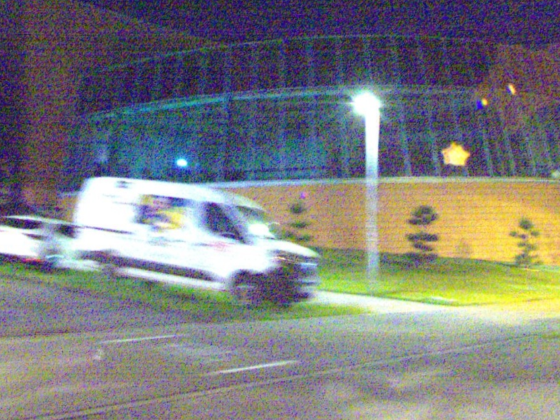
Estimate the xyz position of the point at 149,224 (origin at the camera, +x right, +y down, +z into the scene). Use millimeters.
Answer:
(-2891, 300, 14526)

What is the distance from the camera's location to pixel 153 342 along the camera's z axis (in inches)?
336

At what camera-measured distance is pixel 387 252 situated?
30133 mm

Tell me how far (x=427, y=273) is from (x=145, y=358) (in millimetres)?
17130

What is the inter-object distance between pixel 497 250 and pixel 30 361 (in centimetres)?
3000

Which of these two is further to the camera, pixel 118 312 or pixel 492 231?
pixel 492 231

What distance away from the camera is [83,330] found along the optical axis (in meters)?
9.30

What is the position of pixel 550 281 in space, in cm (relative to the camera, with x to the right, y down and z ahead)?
(929, 246, 2521)

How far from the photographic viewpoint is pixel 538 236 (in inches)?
1394

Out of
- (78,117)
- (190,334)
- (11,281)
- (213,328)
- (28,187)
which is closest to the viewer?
(190,334)

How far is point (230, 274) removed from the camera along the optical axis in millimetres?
13679

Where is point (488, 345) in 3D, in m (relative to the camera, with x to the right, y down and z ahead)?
(2.91, 1.87, 10.03)

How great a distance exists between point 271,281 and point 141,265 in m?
3.12

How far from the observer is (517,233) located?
1371 inches

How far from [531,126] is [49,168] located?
28513mm

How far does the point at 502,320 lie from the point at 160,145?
39.3 metres

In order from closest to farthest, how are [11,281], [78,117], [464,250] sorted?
1. [11,281]
2. [464,250]
3. [78,117]

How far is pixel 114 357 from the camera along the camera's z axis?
7340mm

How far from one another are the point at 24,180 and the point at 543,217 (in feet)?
91.5

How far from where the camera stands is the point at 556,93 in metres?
40.8

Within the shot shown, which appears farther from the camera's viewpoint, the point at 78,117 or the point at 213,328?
the point at 78,117

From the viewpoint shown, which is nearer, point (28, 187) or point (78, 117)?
point (28, 187)

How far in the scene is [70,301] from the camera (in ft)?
37.9
